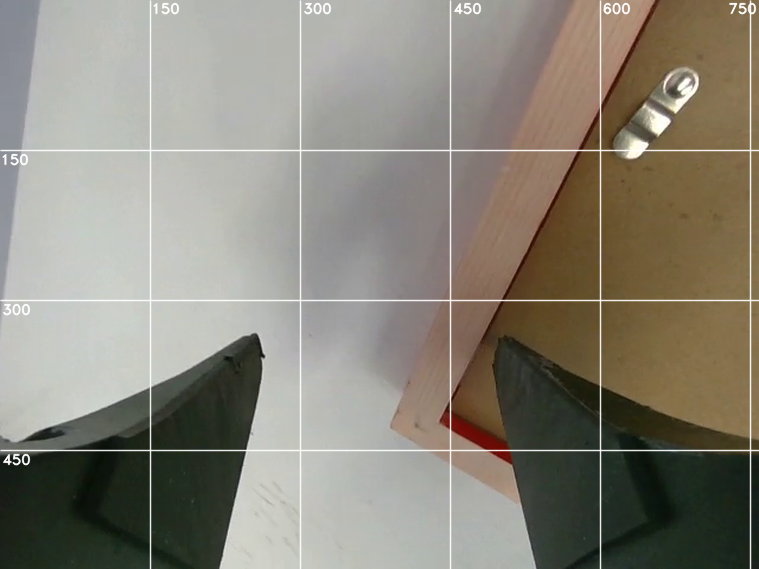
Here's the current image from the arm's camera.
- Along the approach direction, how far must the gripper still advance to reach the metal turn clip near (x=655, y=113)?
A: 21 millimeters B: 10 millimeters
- A
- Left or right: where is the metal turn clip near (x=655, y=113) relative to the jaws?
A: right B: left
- A
